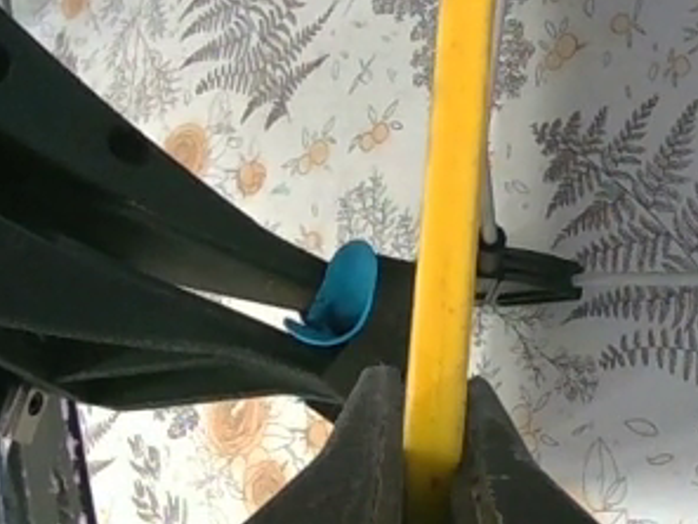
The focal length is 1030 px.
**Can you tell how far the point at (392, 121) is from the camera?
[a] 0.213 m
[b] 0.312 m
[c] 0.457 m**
[c]

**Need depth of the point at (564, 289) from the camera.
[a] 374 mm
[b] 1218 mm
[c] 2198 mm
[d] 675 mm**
[a]

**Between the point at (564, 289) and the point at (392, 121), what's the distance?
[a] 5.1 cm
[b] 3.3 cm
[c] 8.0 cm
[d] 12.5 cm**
[d]

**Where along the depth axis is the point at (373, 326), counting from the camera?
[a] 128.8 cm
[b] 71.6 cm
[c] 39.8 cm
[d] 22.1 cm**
[d]

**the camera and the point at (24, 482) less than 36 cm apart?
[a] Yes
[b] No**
[b]

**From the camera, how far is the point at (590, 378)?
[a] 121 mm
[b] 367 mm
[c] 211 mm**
[b]

